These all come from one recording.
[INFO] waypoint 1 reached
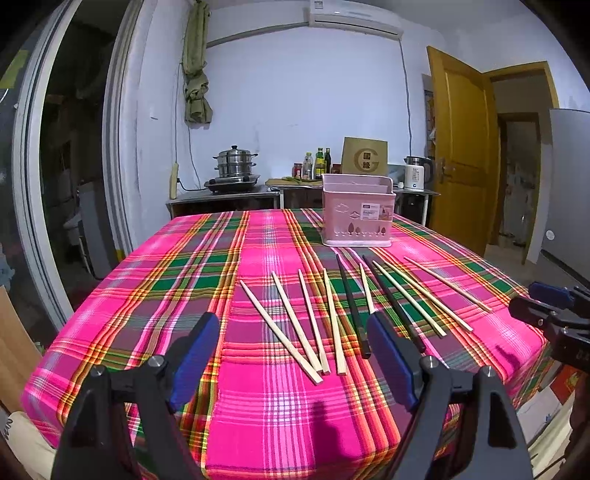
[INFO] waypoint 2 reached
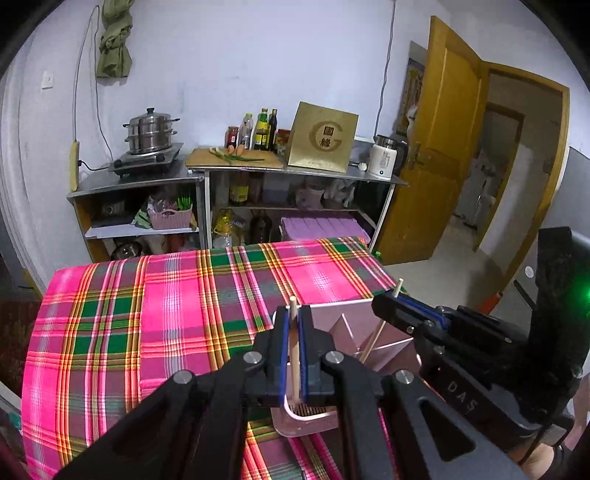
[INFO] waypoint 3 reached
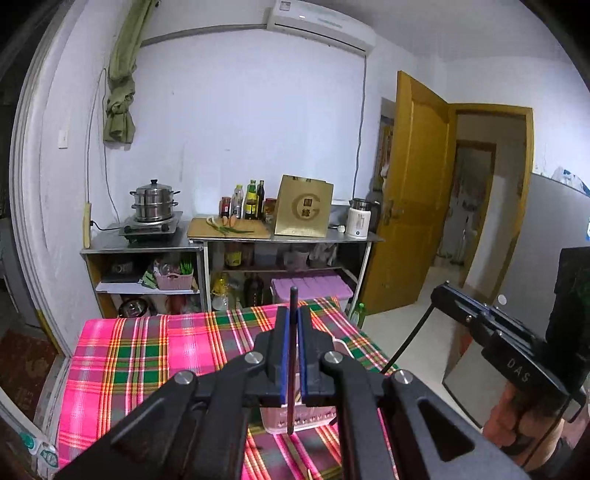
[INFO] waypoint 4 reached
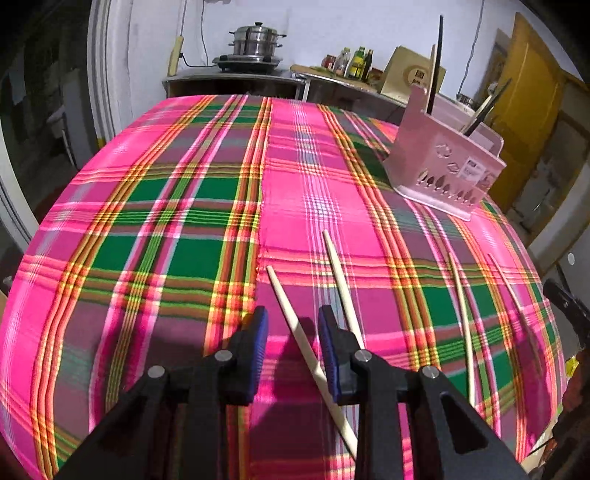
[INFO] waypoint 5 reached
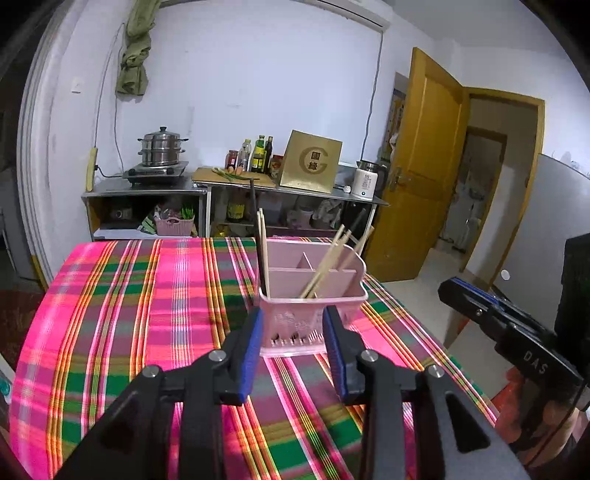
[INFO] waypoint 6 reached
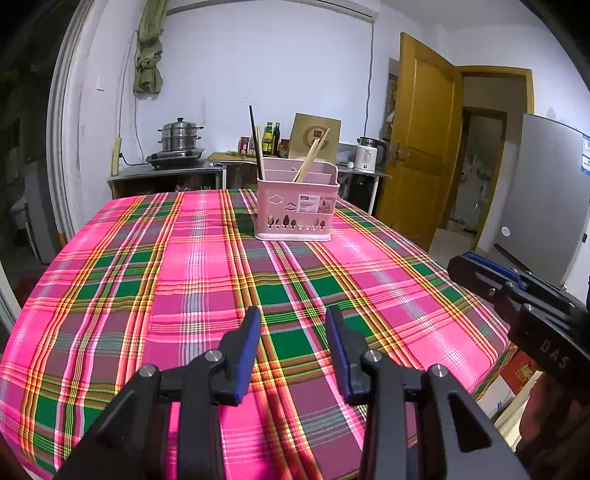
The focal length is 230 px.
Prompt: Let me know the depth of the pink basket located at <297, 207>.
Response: 39.2 centimetres

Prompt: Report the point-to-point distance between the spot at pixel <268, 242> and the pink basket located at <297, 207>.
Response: 8.1 centimetres

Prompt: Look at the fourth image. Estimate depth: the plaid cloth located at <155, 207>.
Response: 17.3 centimetres

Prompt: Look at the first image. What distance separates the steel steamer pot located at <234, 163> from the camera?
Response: 136.5 centimetres

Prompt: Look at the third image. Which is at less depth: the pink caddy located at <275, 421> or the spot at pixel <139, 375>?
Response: The pink caddy located at <275, 421>

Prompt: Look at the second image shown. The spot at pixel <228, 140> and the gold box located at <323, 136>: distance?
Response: 59.4 centimetres

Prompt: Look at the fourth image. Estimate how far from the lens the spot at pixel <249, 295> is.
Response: 14.0 centimetres

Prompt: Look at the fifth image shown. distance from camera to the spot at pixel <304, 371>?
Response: 28.9 centimetres

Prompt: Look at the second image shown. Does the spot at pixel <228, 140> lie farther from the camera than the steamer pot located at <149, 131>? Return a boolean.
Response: True

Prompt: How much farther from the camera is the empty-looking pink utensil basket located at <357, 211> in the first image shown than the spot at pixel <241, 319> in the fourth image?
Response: 29.0 centimetres

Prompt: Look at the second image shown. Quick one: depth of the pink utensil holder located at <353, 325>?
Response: 22.6 centimetres

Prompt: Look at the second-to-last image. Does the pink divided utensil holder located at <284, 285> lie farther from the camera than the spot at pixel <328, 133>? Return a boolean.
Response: False

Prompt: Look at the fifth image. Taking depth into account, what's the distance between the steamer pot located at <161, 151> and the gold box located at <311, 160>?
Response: 81.1 centimetres

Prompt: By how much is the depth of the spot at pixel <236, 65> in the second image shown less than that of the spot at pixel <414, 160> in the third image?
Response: 42.5 centimetres

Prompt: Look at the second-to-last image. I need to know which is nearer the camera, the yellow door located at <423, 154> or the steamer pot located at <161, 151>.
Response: The steamer pot

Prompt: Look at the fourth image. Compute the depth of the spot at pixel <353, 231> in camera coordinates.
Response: 19.3 centimetres

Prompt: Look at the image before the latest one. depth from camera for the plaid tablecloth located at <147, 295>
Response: 34.5 centimetres

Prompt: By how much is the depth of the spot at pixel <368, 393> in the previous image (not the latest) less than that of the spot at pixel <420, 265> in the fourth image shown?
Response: 12.3 centimetres

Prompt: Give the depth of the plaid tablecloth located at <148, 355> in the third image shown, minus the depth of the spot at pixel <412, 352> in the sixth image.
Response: 19.4 centimetres

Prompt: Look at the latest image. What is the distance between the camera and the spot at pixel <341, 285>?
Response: 31.0 centimetres

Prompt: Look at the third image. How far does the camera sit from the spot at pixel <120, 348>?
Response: 39.2 centimetres

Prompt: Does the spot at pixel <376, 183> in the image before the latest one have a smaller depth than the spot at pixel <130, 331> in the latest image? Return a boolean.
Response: False

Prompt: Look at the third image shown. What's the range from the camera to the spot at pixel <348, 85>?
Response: 135.3 centimetres

